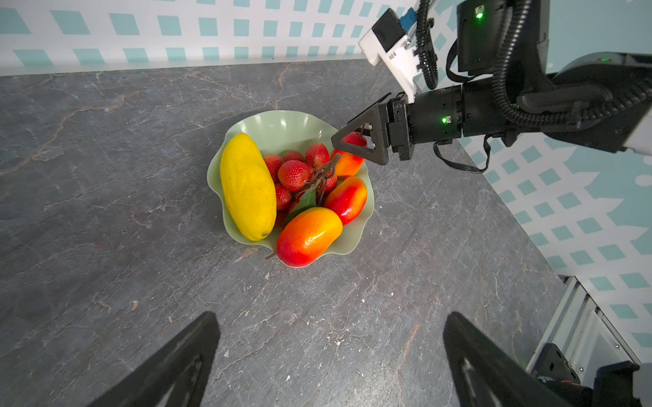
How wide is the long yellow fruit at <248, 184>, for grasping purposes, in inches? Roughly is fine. 2in
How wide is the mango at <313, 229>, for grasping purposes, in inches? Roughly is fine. 2in
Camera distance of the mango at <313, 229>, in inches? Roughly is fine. 10in
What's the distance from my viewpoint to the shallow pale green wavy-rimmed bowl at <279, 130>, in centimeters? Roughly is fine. 36cm
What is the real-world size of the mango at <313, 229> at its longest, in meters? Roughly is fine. 0.08m
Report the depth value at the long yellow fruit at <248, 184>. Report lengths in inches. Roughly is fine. 10in
